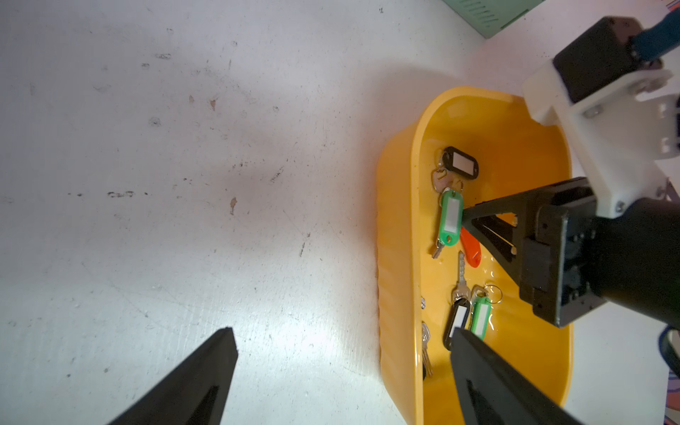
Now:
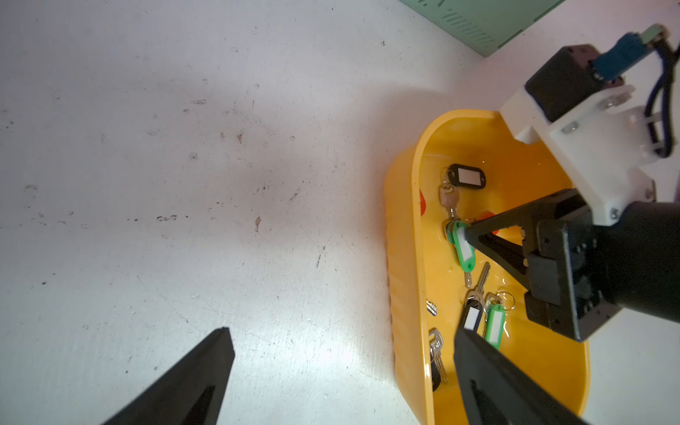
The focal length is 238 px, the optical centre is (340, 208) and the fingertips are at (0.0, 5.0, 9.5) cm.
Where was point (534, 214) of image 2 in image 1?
[530, 202]
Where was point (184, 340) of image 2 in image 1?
[143, 338]
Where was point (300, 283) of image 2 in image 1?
[281, 273]
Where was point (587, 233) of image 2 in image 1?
[588, 223]
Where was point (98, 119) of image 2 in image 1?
[27, 64]
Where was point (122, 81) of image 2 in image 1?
[60, 20]
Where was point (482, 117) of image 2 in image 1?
[488, 98]
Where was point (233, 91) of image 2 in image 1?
[205, 47]
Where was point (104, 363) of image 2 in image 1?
[39, 366]
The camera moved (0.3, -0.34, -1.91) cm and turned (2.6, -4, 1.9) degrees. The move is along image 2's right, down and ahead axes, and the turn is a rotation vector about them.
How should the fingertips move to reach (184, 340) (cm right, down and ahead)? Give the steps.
In image 1: (143, 338)
Lens distortion: small
With the camera's turn undone = (143, 338) rotated by (-2.6, 4, -1.9) degrees = (169, 351)
Shift in x = 169 − 184 = -15 px
Pixels from centre = 169 − 340 = -171 px
Depth = (focal length × move right − pixels from centre × move ahead) ÷ shift = (238 × 0.3 − (-171) × (-1.91)) ÷ (-15) = (71.4 − 326.61) ÷ (-15) = -255.21 ÷ (-15) = 17.0 cm
Right of the camera ≈ -11.2 cm
Down from the camera ≈ 8.8 cm
Offset = (right, down, depth) − fingertips = (-11.2, 8.8, 17.0) − (0.0, 5.0, 9.5) = (-11.2, 3.8, 7.5) cm
Would the fingertips close on that exact spot? no
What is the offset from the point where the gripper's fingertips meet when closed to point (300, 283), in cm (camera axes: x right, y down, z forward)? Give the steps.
In image 1: (281, 273)
Lens distortion: small
With the camera's turn undone = (281, 273) rotated by (-2.6, 4, -1.9) degrees = (300, 285)
Shift in y = 285 − 283 = 2 px, too small to triangulate
Estimated depth ≈ 19.1 cm
Right of the camera ≈ -3.3 cm
Down from the camera ≈ 5.6 cm
Offset = (right, down, depth) − fingertips = (-3.3, 5.6, 19.1) − (0.0, 5.0, 9.5) = (-3.3, 0.6, 9.6) cm
Would the fingertips close on that exact spot? no
